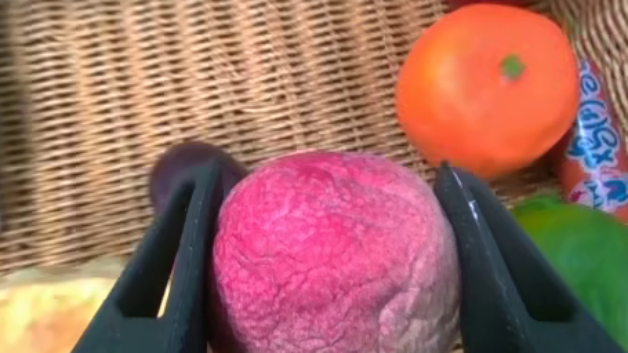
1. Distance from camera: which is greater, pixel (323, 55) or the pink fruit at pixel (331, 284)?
pixel (323, 55)
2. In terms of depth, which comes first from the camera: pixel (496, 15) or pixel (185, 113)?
pixel (496, 15)
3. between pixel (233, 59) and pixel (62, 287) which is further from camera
pixel (233, 59)
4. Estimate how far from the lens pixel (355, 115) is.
227 mm
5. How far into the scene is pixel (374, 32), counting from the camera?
237 mm
